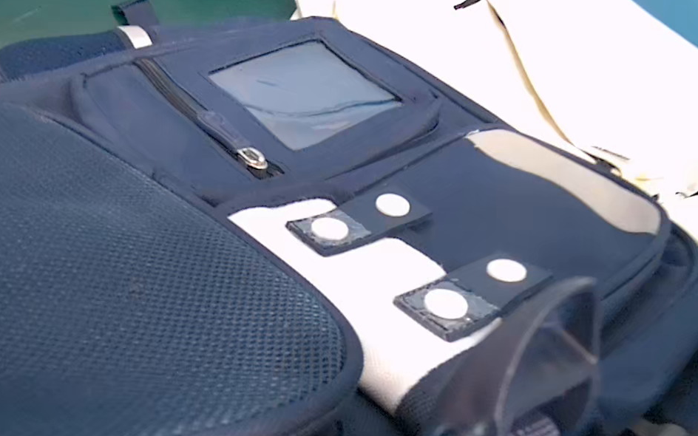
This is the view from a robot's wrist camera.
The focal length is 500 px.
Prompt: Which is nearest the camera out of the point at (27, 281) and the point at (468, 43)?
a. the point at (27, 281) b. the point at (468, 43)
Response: a.

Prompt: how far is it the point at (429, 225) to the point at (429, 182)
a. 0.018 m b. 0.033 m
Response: b.

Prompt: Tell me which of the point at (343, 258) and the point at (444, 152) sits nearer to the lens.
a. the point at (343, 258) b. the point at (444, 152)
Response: a.

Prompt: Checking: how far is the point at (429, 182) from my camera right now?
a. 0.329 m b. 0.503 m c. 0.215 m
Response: c.

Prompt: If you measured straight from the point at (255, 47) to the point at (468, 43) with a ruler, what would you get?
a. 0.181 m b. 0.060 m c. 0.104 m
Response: a.

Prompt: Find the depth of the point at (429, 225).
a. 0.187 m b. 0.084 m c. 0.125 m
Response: a.

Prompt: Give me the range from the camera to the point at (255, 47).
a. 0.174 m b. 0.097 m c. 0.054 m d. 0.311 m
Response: d.

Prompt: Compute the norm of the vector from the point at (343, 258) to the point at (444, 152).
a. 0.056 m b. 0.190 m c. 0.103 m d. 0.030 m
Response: c.

